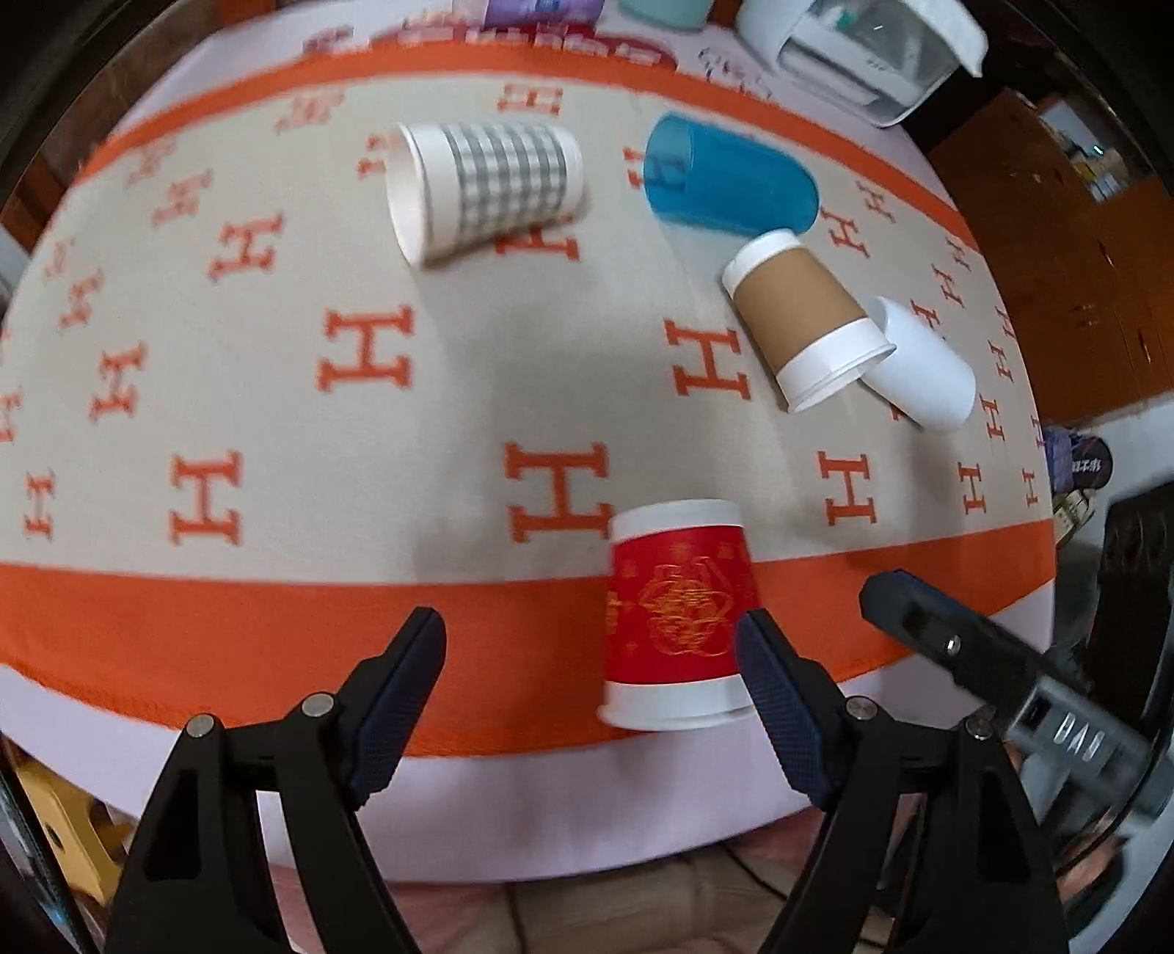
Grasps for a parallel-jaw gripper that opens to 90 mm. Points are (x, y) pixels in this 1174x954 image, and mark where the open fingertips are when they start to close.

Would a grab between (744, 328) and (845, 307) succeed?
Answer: Yes

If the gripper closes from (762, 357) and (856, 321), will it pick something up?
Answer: Yes

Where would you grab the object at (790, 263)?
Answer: [[781, 397], [874, 362]]

